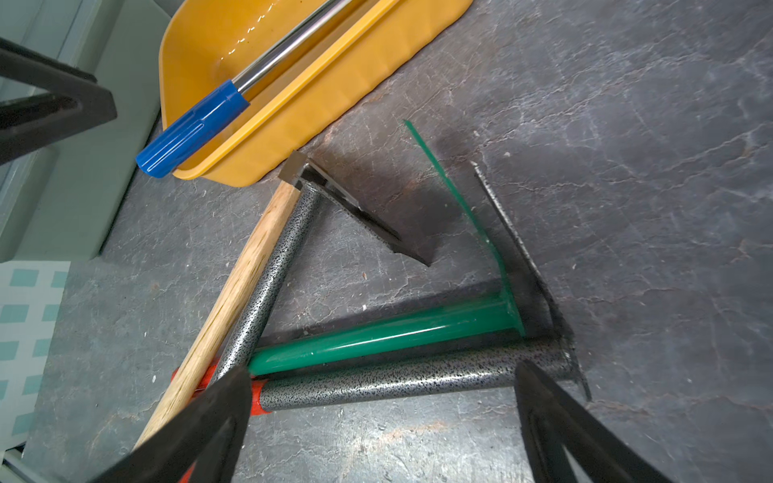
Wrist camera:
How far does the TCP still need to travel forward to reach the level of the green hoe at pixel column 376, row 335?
83 millimetres more.

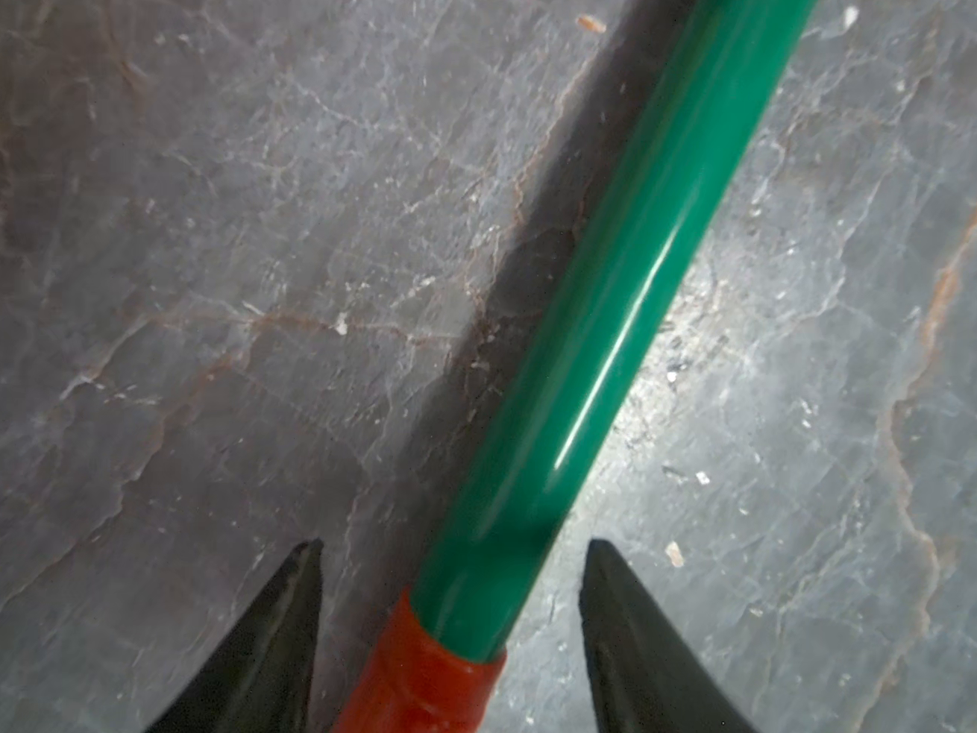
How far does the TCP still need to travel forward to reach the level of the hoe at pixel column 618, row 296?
25 millimetres more.

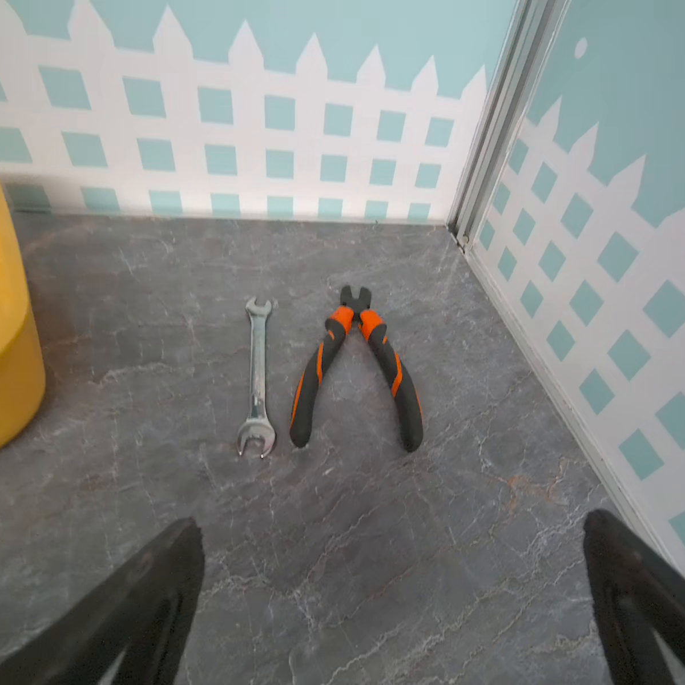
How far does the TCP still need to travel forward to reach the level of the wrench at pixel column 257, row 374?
177 millimetres more.

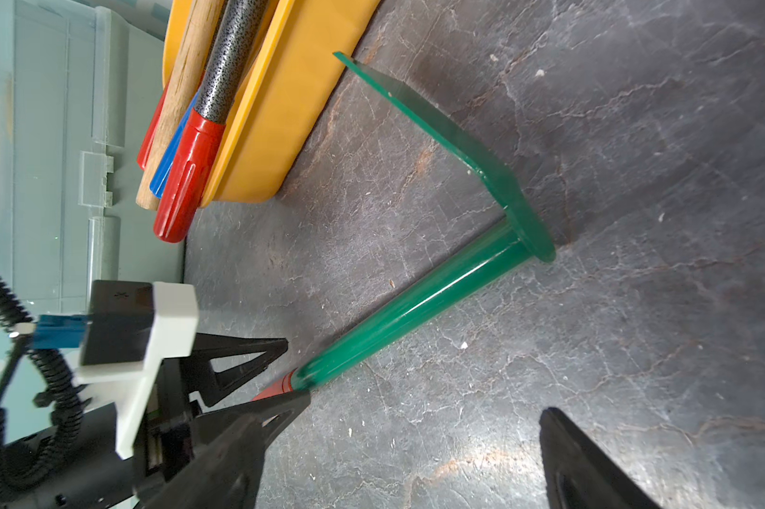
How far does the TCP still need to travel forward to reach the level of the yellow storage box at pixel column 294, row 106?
205 millimetres more.

